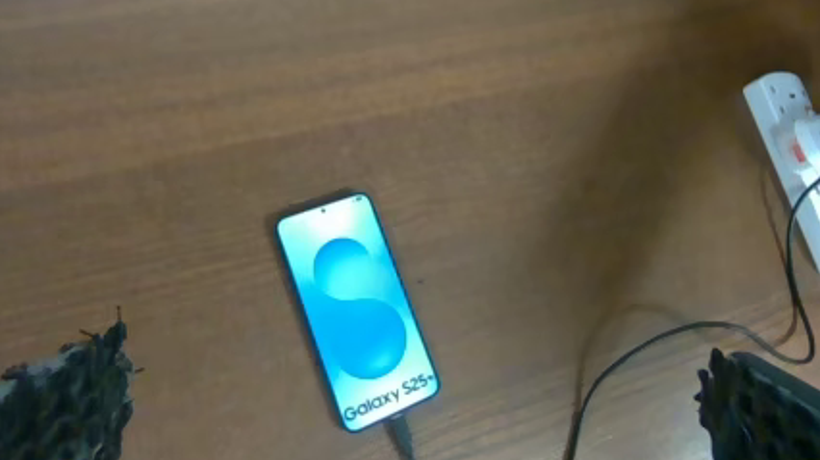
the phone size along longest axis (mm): 160
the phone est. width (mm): 73
